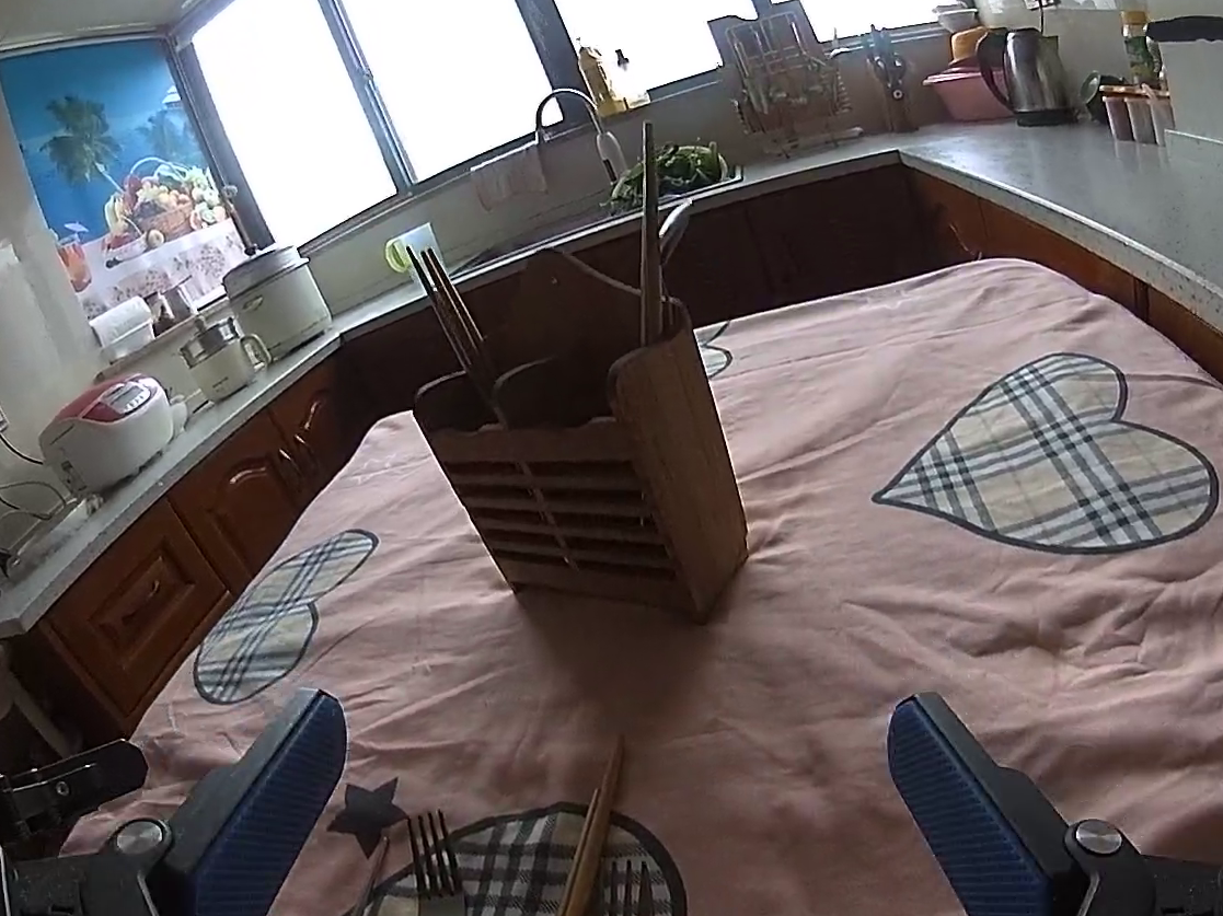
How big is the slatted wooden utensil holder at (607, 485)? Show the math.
Physical span: about 18.7 cm
Edges: (524, 270), (620, 599)
Span in pixels = sqrt((620 - 524)^2 + (599 - 270)^2) = 343 px
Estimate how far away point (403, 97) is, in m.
1.97
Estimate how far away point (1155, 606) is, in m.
0.21
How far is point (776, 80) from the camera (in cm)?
144.9
